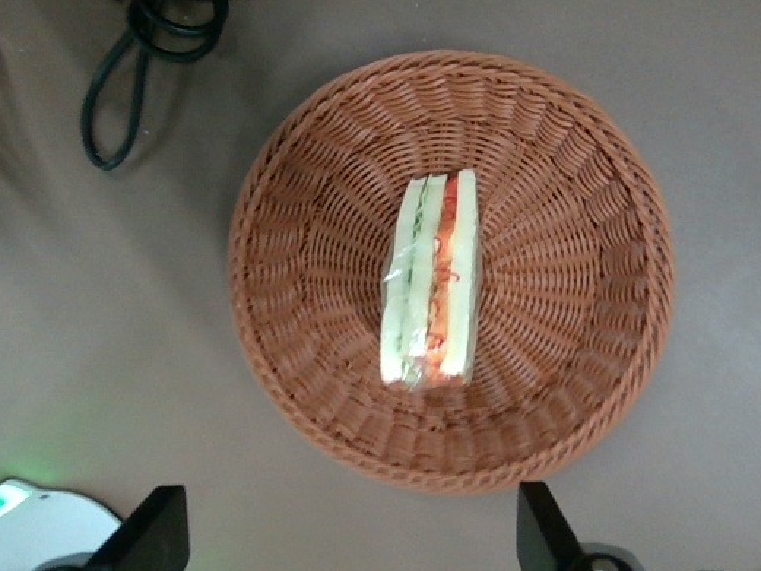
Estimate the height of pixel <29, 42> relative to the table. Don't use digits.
Zero centimetres.

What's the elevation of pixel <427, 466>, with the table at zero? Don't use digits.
Five centimetres.

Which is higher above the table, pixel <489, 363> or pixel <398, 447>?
Pixel <398, 447>.

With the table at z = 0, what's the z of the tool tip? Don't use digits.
Twenty-seven centimetres.

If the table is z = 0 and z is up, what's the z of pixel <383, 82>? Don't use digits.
Five centimetres.

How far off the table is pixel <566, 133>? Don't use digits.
Four centimetres.

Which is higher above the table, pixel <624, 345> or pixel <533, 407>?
Pixel <624, 345>.

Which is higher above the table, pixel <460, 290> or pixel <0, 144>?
Pixel <460, 290>.

